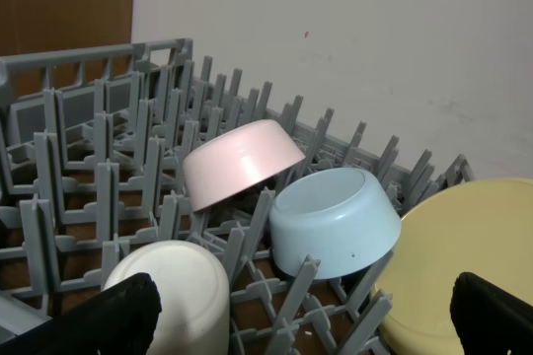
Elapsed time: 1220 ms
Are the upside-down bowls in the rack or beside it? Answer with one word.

In

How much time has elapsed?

The elapsed time is 1220 ms.

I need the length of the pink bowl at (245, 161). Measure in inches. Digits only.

3.9

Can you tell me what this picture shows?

A grey dish rack holds a pink bowl, a light blue bowl and a rounded white item, with a large pale yellow round item at the right and dark gripper tips at the lower edges.

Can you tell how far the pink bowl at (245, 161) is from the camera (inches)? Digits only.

10.1

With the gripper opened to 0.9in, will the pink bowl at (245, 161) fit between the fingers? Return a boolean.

false

